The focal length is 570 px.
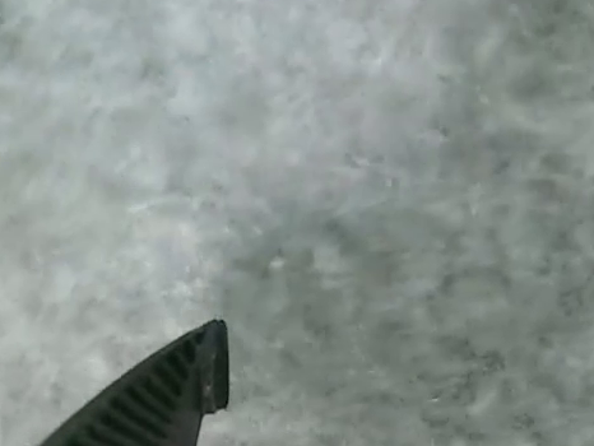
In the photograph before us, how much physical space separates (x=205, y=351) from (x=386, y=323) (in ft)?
0.148

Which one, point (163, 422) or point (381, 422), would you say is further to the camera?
point (381, 422)

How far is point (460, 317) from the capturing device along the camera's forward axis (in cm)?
13.5

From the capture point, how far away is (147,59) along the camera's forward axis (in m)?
0.126

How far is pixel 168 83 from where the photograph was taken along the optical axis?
0.127 metres

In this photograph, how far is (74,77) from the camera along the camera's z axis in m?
0.125

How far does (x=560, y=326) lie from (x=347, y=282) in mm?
51

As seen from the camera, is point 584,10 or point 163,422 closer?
point 163,422

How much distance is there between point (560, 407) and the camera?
0.453ft

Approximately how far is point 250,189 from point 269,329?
3.3cm

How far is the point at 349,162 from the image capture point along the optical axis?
0.430ft

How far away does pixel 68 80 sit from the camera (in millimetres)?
125

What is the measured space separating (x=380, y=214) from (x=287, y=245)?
2.2 cm

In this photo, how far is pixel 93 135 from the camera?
0.126m

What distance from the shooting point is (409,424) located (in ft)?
0.444

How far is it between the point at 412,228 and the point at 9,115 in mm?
93

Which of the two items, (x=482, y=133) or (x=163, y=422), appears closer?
(x=163, y=422)

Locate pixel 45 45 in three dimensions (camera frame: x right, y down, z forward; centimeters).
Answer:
(-5.4, -3.8, 12.4)

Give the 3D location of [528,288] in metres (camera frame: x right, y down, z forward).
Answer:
(0.054, 0.015, 0.136)

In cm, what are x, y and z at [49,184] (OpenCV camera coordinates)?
(-5.5, -0.9, 12.6)
